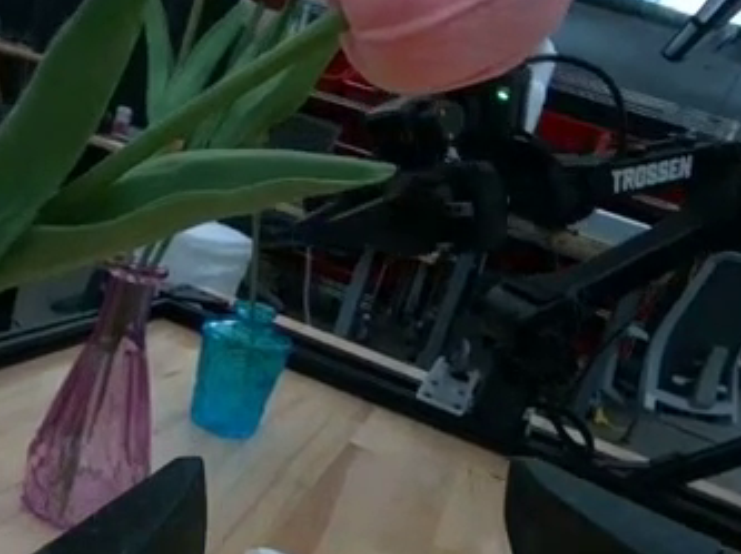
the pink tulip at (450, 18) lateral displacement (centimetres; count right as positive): 1.6
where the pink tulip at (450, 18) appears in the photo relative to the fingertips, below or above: above
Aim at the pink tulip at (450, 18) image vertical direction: up
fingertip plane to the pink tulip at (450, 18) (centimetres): 3.9
